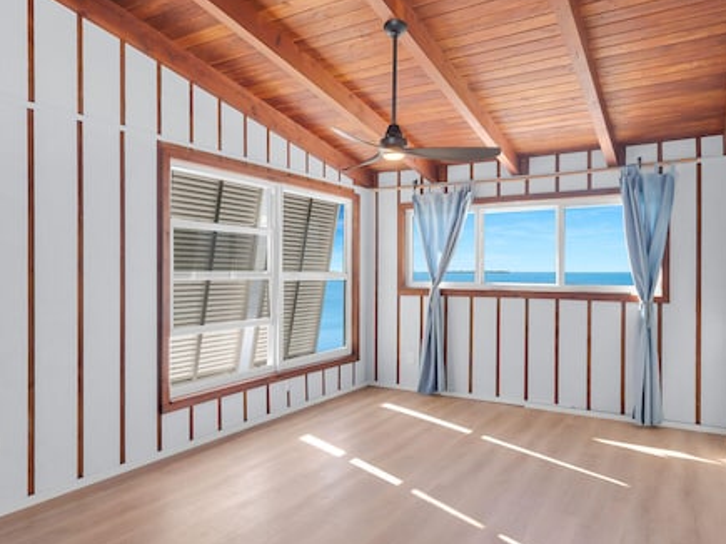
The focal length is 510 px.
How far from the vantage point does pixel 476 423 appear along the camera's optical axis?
4539 millimetres

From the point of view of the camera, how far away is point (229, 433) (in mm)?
4206

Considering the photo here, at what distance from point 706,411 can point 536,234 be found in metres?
2.11

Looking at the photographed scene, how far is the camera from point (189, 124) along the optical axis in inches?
152

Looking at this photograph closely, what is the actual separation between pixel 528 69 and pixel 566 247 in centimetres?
190

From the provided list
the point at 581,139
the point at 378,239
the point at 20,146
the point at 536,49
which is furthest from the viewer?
the point at 378,239

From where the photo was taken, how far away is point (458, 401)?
5.26m

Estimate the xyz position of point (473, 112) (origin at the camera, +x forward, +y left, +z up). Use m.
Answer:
(4.10, -0.88, 1.27)

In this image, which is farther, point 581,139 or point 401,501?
point 581,139

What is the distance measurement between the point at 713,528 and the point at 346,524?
194 centimetres

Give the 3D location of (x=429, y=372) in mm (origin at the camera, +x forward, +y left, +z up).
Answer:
(5485, -713, -1074)

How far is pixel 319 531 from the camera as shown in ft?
8.86

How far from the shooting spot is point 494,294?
5223 millimetres

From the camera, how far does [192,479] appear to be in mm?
3344

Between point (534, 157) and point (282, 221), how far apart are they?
2548 millimetres

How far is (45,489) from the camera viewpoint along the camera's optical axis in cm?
302

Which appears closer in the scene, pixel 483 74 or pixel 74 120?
pixel 74 120

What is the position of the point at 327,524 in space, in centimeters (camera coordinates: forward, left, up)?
(277, 19, -136)

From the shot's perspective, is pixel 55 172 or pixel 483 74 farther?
pixel 483 74

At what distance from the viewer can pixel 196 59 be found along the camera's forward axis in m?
3.86

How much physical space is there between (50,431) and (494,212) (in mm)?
4292

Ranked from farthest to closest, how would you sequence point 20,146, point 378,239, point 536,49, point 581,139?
point 378,239 > point 581,139 > point 536,49 > point 20,146

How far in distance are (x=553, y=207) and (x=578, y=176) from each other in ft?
1.22
